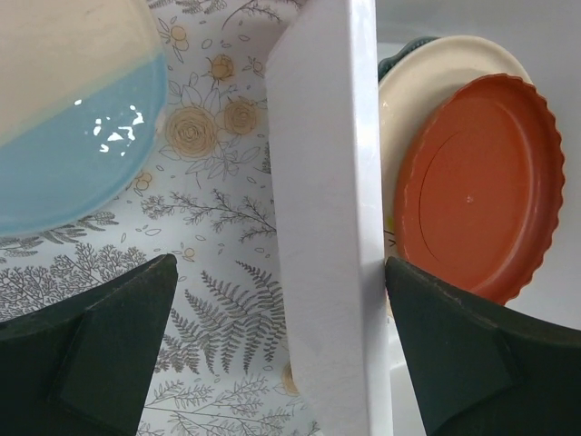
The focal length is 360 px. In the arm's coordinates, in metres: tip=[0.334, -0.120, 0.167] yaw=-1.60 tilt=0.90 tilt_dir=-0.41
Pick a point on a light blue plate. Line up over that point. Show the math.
Light blue plate: pixel (73, 163)
Spot straight below the gripper: (203, 232)
Error right in the picture: about -0.089 m
Error up in the picture: about 0.050 m
Picture right, in the arm's axes = (cos(yaw), sin(yaw)) = (cos(-1.60), sin(-1.60)) = (-0.029, -1.000)
Picture up, in the arm's axes = (-sin(yaw), cos(yaw)) = (1.000, -0.029)
Move = error right * picture right + error up * picture up = -0.089 * (-0.029, -1.000) + 0.050 * (1.000, -0.029) = (0.053, 0.088) m
Target = tip + move = (0.334, -0.120) + (0.053, 0.088) = (0.387, -0.032) m
Distance to move = sqrt(0.053^2 + 0.088^2) = 0.103 m
Already lined up (within 0.02 m)? 0.103 >= 0.02, so no
